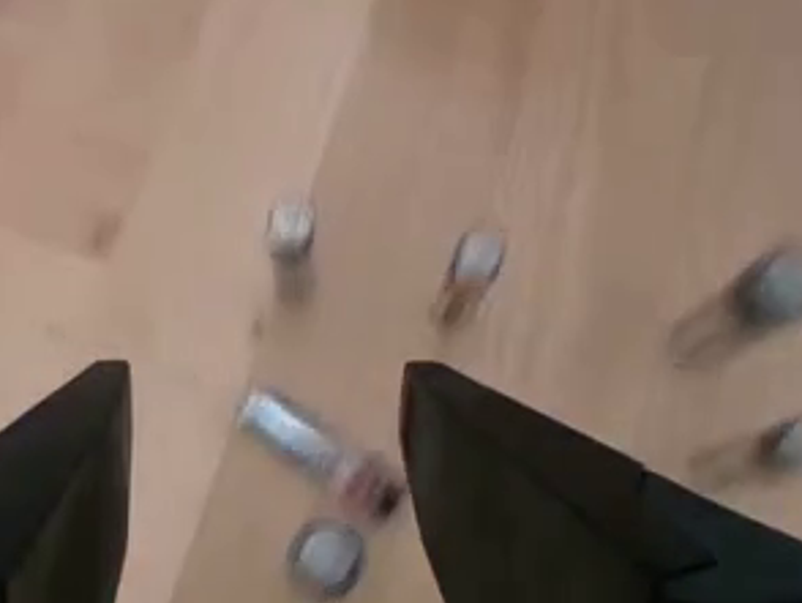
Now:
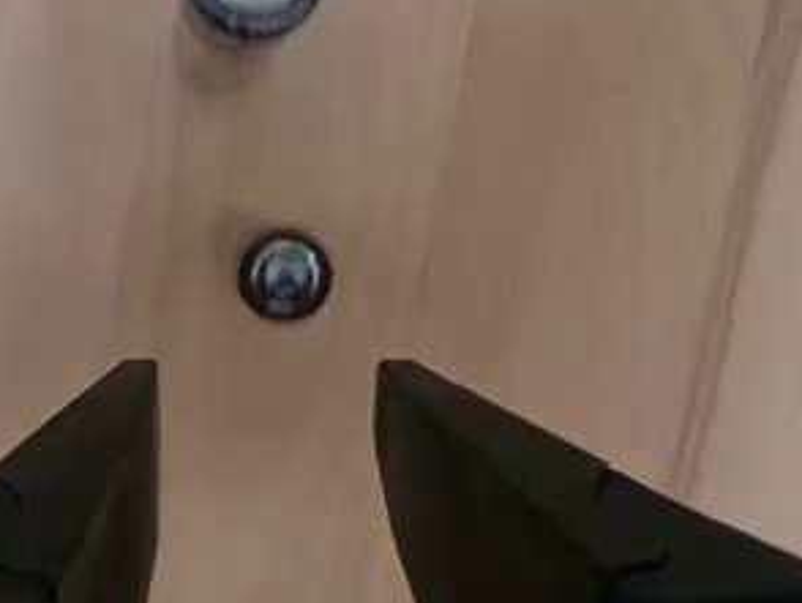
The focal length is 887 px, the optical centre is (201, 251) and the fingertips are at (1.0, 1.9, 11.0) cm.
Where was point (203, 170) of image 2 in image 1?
[685, 413]
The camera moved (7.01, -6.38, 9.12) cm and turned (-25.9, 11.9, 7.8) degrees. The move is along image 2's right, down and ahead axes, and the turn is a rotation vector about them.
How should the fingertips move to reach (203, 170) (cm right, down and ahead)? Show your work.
Same point in image 1: (685, 413)
Lens distortion: small
Corrected for the turn = (685, 413) rotated by (25.9, -11.9, -7.8) degrees = (467, -46)
Disparity in x = 467 - 203 = 264 px
Pixels from centre = 467 - 201 = 266 px
Depth = (focal length * move right - pixels from centre * move ahead) / disparity = (887 * 7.01 - 266 * 9.12) / 264 = (6217.87 - 2425.92) / 264 = 3791.95 / 264 = 14.4 cm
Right of the camera = (x - centre x) * depth / focal length = (203 - 201) * 14.4 / 887 = 0.0 cm
Down from the camera = (y - centre y) * depth / focal length = (170 - 251) * 14.4 / 887 = -1.3 cm
From the fingertips = (right, down, depth) - fingertips = (0.0, -1.3, 14.4) - (1.0, 1.9, 11.0) = (-1.0, -3.2, 3.4) cm
Between the fingers? no
